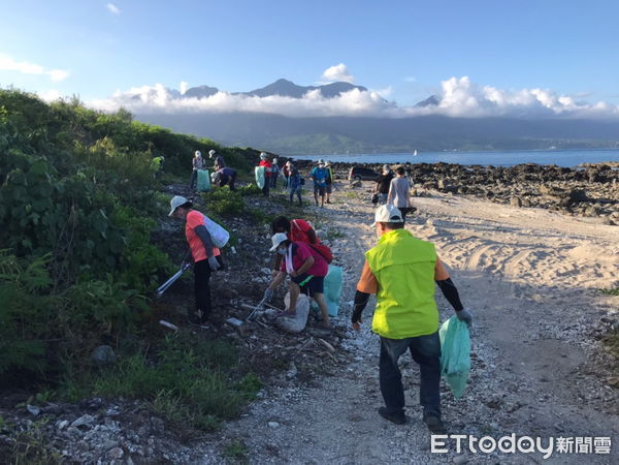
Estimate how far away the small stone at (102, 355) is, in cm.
441.0
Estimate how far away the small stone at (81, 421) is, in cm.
328.9
